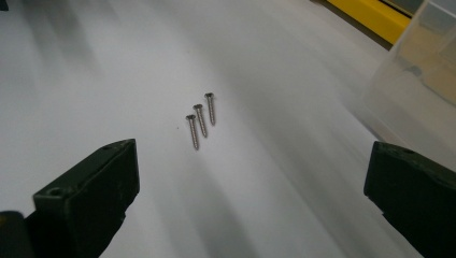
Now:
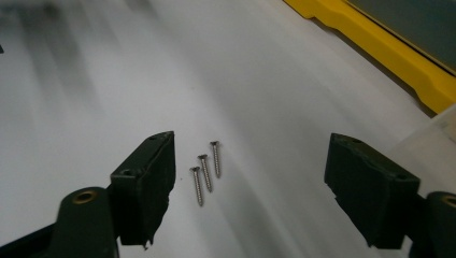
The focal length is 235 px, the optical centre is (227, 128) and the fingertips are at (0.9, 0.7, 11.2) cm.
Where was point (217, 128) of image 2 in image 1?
[211, 83]
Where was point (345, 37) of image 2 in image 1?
[333, 6]
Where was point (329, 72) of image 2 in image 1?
[318, 36]
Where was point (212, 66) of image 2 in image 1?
[206, 33]
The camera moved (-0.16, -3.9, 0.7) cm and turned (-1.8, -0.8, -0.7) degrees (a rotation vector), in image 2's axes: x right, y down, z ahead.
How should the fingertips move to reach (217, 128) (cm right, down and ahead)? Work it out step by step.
Same point in image 1: (211, 83)
Lens distortion: small
With the camera's turn undone = (211, 83) rotated by (1.8, 0.8, 0.7) degrees = (215, 75)
Disparity in y = 75 - 128 = -53 px
Pixels from centre = 75 - 128 = -53 px
Depth = (focal length * move down - pixels from centre * move ahead) / disparity = (235 * (-3.9) - (-53) * 0.7) / (-53) = (-916.5 - (-37.1)) / (-53) = -879.4 / (-53) = 16.6 cm
Right of the camera = (x - centre x) * depth / focal length = (217 - 227) * 16.6 / 235 = -0.7 cm
Down from the camera = (y - centre y) * depth / focal length = (128 - 128) * 16.6 / 235 = 0.0 cm
From the fingertips = (right, down, depth) - fingertips = (-0.7, 0.0, 16.6) - (0.9, 0.7, 11.2) = (-1.6, -0.7, 5.4) cm
Would closing now pinch that exact spot? no
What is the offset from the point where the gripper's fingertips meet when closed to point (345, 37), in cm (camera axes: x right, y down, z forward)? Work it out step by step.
Same point in image 1: (333, 6)
Lens distortion: small
With the camera's turn undone = (333, 6) rotated by (1.8, 0.8, 0.7) degrees = (340, -3)
Disparity in y = -3 - 37 = -40 px
Pixels from centre = -3 - 128 = -131 px
Depth = (focal length * move down - pixels from centre * move ahead) / disparity = (235 * (-3.9) - (-131) * 0.7) / (-40) = (-916.5 - (-91.7)) / (-40) = -824.8 / (-40) = 20.6 cm
Right of the camera ~ 10.5 cm
Down from the camera ~ -8.1 cm
From the fingertips = (right, down, depth) - fingertips = (10.5, -8.1, 20.6) - (0.9, 0.7, 11.2) = (9.6, -8.8, 9.4) cm
Would closing now pinch that exact spot? no
